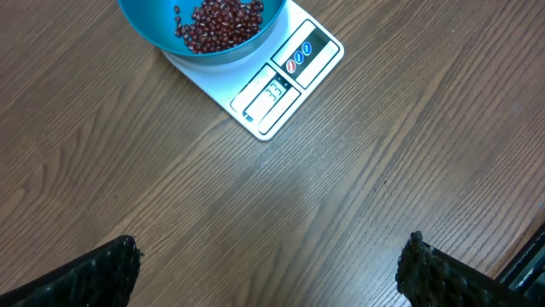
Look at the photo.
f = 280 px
Question: which direction should the robot hand go, and how much, to face the white scale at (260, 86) straight on
Give it in inches. Use signs: + is left and down.
Answer: 0.6, 0.0

Question: What's the left-right and up-down distance between where the gripper is pointing and the blue bowl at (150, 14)? Give it in inches. Positive means left and down.
Answer: 5.2, -3.1

Question: I need the approach-axis distance from the fingertips to the blue bowl. Give it in inches.
Answer: 10.1

Question: If I'm looking through this camera, how far away is the white scale? Give it in inches.
Answer: 12.7

